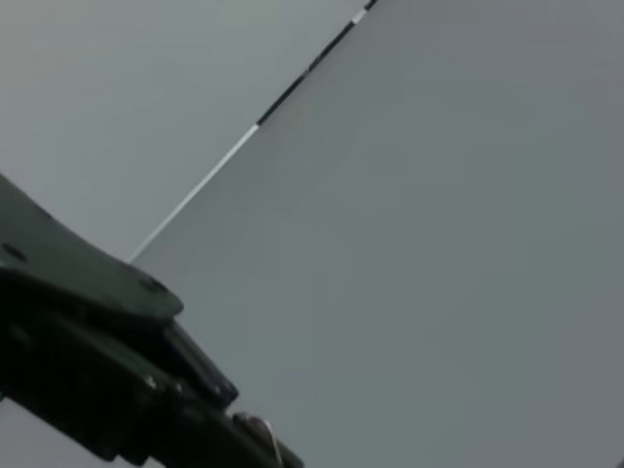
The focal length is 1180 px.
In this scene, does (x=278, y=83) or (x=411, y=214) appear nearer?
(x=411, y=214)

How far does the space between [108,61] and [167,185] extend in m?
0.11

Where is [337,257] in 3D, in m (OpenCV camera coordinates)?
(0.017, 0.015, 0.778)

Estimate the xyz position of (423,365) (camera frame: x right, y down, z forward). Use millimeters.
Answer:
(65, 77, 691)

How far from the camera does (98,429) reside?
0.21m

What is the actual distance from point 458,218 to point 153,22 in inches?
10.13

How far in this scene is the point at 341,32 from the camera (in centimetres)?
92.6

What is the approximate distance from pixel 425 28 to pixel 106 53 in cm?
23.8

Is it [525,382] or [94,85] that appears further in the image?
[94,85]

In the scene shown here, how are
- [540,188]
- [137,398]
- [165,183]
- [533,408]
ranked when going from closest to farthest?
1. [137,398]
2. [533,408]
3. [540,188]
4. [165,183]

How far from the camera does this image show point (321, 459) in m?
0.68

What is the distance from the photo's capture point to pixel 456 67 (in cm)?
84.0

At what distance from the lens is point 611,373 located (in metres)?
0.63

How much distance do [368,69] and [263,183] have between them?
0.389 ft

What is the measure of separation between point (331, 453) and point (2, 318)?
1.615 ft

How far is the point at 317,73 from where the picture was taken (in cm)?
90.9

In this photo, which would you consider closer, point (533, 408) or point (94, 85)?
point (533, 408)

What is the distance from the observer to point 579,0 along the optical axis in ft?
2.70

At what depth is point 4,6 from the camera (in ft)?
2.49

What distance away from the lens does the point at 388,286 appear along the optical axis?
29.16 inches

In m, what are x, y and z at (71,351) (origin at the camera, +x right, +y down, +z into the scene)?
(-0.043, 0.021, 0.210)

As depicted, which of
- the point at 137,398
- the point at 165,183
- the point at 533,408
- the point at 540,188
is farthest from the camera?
the point at 165,183

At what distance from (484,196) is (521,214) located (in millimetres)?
33
